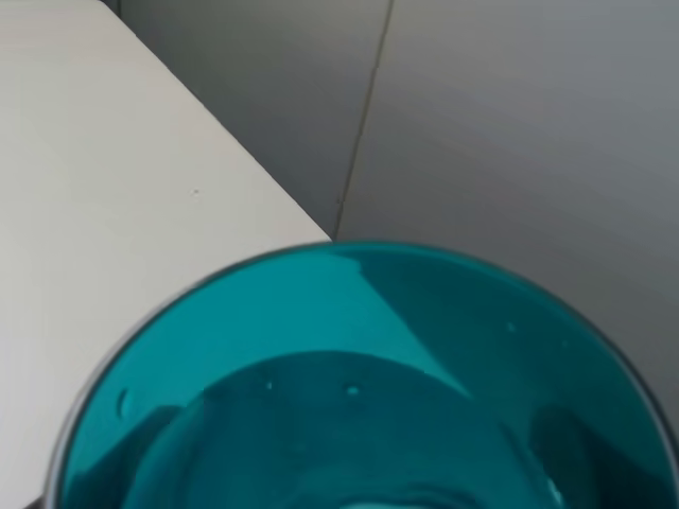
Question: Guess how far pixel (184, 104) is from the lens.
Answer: About 39.9 cm from the camera.

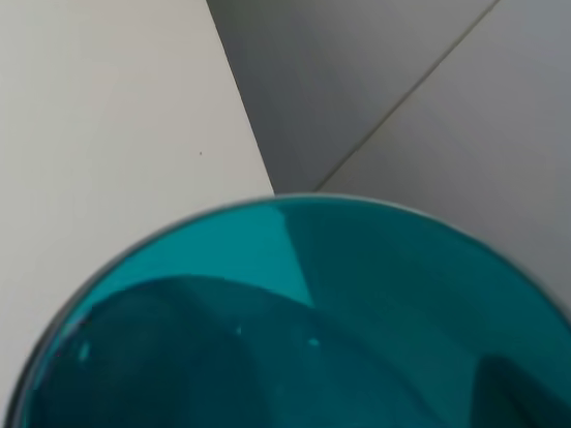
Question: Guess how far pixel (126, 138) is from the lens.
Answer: About 33.1 cm from the camera.

